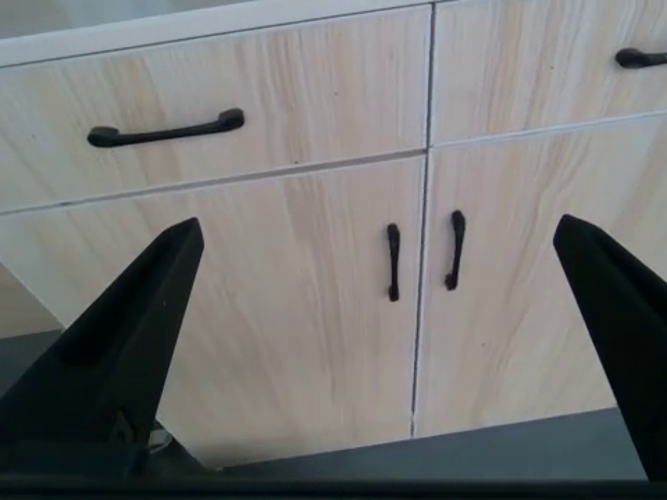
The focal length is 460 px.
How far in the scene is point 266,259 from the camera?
561 millimetres

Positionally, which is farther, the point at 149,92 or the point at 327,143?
the point at 327,143

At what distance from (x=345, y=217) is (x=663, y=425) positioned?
1.492 ft

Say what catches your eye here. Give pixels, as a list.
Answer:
- cupboard doors (321,306)

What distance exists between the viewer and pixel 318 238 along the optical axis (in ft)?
1.790

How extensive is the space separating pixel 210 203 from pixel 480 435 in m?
0.788

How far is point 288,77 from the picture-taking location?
0.384m

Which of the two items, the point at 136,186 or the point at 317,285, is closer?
the point at 136,186

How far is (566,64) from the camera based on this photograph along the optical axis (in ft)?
1.389

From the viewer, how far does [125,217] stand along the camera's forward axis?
48.2cm

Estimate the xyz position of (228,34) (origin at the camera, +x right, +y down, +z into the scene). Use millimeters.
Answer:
(-81, -166, 348)

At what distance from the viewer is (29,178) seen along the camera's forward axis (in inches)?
16.80

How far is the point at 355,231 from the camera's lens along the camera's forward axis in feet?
1.784

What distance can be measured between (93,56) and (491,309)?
623 millimetres

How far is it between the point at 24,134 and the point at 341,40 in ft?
0.916

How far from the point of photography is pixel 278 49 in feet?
1.192

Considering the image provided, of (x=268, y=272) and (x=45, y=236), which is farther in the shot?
(x=268, y=272)

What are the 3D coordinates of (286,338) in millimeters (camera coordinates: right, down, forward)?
(-70, 131, 677)
